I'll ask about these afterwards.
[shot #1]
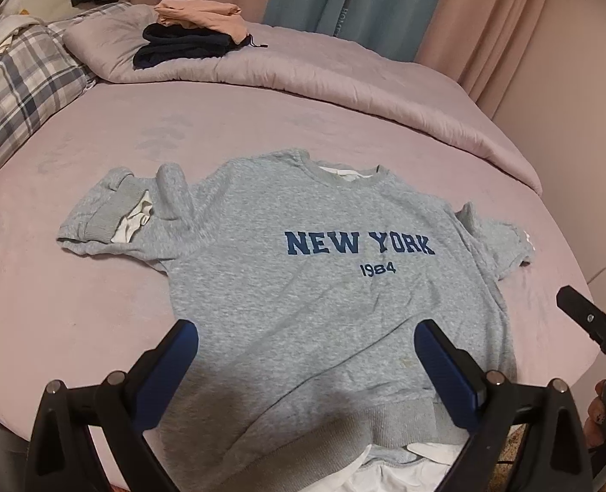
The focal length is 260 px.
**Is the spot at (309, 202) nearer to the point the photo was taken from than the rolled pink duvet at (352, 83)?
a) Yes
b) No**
a)

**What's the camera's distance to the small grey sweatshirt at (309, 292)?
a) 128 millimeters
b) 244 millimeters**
b)

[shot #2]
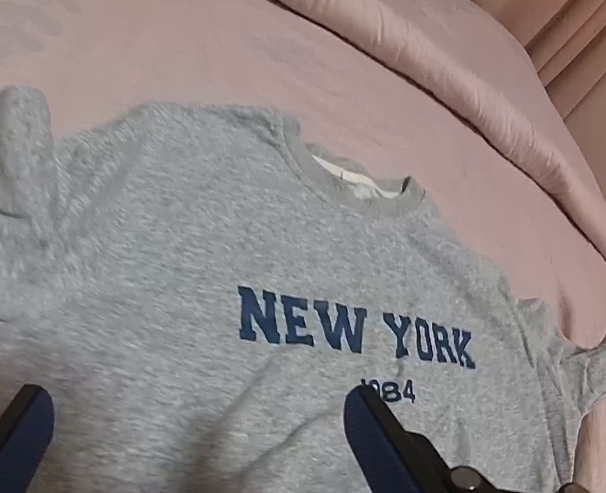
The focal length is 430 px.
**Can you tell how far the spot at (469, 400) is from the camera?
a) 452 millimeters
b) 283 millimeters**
b)

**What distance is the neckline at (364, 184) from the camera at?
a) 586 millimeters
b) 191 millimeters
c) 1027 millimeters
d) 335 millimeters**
d)

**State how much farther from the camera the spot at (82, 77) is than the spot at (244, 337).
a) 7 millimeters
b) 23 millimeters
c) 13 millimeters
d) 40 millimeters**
d)

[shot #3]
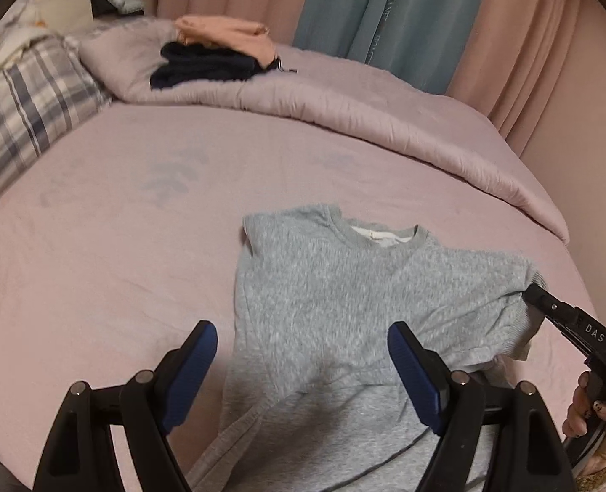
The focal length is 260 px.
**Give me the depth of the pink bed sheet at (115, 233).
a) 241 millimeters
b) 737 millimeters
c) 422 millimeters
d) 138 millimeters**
a)

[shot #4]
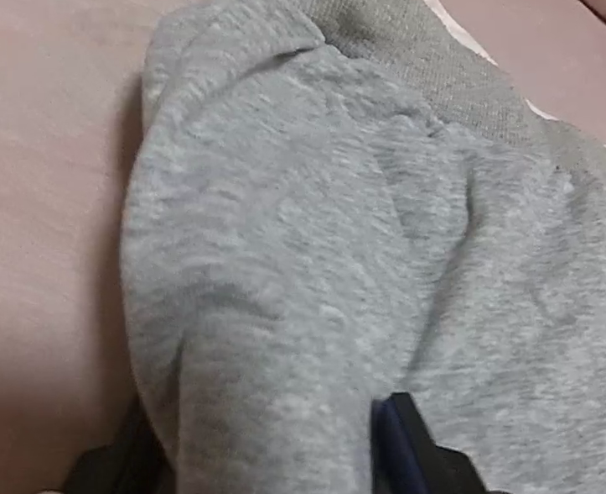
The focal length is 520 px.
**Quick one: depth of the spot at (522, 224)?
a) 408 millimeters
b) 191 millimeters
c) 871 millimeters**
b)

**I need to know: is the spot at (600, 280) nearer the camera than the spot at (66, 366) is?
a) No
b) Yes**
a)

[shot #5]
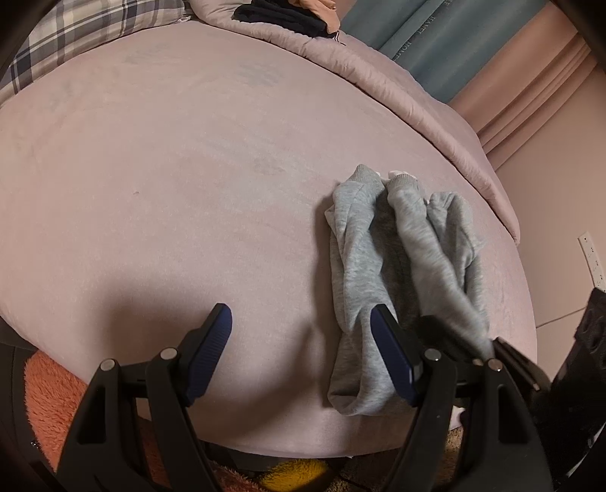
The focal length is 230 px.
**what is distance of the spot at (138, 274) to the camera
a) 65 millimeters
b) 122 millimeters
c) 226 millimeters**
b)

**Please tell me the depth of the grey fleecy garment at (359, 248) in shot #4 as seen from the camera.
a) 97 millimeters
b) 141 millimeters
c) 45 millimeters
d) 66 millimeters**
b)

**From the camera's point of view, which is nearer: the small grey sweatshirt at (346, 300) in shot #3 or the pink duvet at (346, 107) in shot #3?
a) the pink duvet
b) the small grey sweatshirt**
b)

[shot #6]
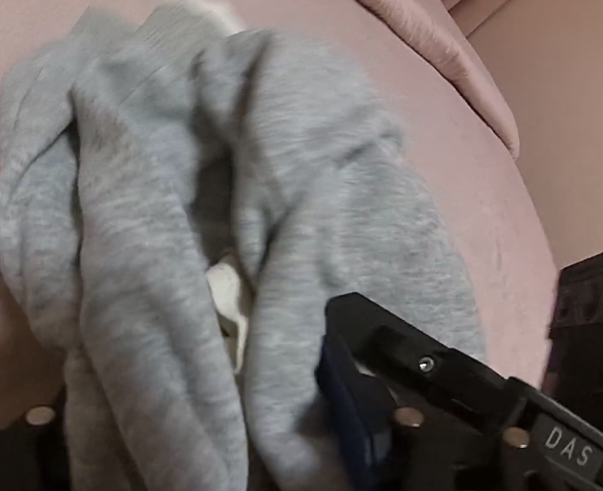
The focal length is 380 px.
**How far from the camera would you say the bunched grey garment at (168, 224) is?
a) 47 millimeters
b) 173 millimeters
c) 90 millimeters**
c)

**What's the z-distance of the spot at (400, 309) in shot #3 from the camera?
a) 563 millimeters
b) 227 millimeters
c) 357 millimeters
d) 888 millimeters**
b)

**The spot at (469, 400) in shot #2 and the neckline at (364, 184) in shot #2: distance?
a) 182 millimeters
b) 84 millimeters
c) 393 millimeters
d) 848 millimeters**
a)

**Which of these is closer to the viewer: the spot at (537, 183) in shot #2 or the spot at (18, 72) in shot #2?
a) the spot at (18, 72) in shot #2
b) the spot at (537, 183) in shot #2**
a)

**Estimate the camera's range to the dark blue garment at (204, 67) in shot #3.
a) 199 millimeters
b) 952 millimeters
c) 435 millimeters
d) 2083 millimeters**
c)

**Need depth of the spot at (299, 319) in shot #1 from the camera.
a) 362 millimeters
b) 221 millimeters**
b)

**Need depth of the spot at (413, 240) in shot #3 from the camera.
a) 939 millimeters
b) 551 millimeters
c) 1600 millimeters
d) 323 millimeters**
d)

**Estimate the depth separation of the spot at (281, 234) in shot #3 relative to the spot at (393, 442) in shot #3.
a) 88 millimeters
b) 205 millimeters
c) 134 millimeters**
a)

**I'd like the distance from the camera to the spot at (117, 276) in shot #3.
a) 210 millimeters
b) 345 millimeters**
a)

